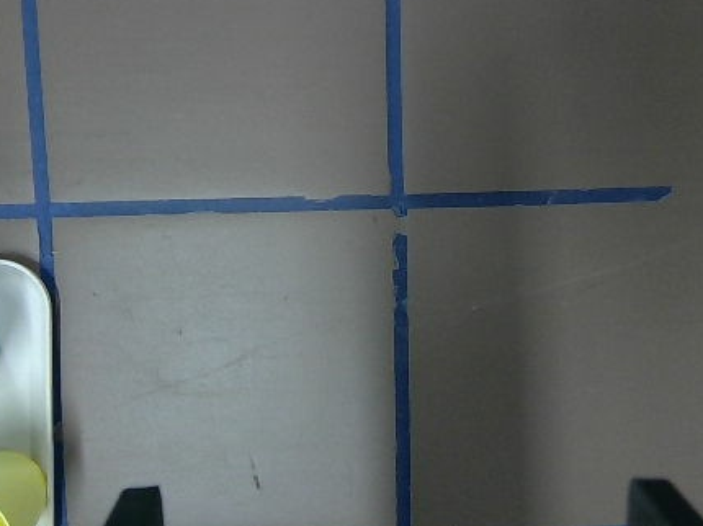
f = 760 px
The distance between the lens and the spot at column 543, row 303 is 525 mm.
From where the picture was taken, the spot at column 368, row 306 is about 521 mm away.
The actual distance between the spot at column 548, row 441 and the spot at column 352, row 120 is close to 262 mm.
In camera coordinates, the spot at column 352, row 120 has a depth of 502 mm.
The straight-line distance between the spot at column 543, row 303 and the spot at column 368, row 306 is 120 mm.
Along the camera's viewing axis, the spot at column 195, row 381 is 524 mm out.
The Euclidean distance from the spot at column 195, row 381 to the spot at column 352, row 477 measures 129 mm.
